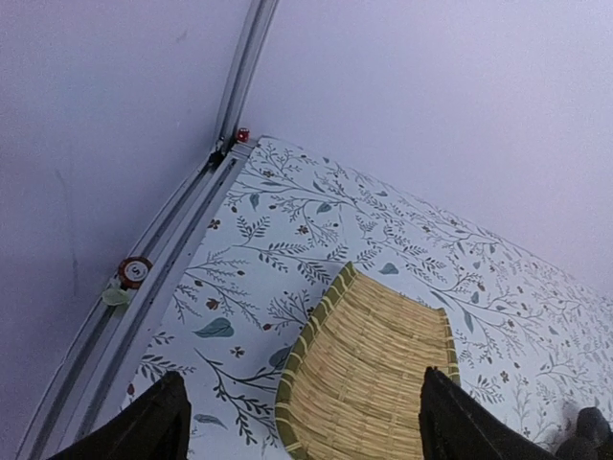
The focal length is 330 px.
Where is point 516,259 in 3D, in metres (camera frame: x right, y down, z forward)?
(0.421, 0.066, 0.550)

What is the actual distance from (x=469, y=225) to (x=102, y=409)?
2.031 ft

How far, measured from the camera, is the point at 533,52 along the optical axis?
14.43 inches

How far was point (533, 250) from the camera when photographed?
596mm

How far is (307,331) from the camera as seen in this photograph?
0.823 feet

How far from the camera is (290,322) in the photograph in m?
0.292

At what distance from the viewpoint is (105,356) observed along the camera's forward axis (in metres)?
0.219

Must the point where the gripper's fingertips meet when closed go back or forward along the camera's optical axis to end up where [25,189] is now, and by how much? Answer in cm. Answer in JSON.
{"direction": "forward", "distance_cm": 4.0}

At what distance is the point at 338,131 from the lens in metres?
0.511

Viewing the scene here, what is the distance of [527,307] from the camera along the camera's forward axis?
450 mm

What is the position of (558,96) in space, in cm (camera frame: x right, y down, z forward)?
(42.2, -21.4, 39.7)

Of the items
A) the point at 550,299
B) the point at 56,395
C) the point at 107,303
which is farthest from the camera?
the point at 550,299

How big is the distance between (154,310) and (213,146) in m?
0.317

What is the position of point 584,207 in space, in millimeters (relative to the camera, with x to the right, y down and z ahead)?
(587, -38, 508)

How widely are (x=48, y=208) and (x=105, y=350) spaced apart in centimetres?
12.9

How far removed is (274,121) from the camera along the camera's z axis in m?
0.514

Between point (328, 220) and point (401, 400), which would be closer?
point (401, 400)

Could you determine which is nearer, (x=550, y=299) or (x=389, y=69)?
(x=389, y=69)

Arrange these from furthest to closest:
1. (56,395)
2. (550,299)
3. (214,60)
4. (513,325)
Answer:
(550,299) → (513,325) → (214,60) → (56,395)

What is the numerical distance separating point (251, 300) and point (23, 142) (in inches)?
8.97

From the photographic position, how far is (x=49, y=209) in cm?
16.3

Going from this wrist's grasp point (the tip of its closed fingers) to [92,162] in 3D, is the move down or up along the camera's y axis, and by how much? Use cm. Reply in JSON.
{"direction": "up", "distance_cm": 9.7}

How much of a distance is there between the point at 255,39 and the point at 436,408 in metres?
0.471

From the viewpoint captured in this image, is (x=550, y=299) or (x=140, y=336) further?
(x=550, y=299)

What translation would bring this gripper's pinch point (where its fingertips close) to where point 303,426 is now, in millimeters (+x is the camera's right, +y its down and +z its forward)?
(-1, 91, 108)

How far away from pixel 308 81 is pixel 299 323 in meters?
0.353

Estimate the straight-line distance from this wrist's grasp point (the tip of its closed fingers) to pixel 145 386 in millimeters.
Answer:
174
